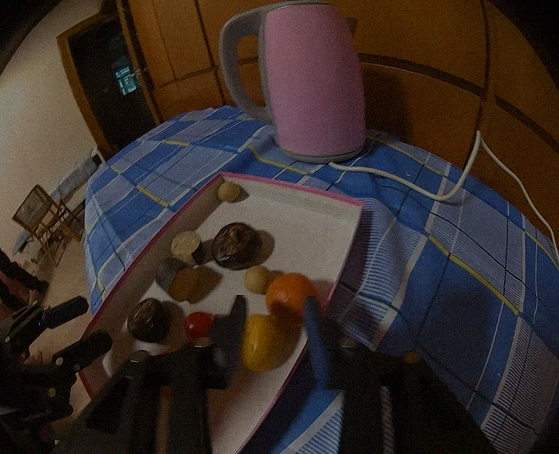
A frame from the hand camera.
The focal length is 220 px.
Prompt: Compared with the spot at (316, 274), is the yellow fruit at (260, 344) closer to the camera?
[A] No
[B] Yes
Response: B

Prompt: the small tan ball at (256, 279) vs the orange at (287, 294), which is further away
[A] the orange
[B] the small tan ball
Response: B

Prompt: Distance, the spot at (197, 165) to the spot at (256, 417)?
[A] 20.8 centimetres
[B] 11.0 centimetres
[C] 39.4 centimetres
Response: C

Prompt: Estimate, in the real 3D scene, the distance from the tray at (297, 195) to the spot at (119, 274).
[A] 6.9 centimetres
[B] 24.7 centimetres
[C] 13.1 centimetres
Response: B

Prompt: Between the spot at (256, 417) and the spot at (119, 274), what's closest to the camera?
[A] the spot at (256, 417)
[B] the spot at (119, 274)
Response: A

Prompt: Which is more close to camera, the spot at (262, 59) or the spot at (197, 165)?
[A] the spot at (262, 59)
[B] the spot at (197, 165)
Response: A

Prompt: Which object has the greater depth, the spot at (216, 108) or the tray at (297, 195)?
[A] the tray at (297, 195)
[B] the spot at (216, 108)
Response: B

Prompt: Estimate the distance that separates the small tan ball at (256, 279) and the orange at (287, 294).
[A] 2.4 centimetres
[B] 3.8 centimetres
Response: B

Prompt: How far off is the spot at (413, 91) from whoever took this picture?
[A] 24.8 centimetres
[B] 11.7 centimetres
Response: A

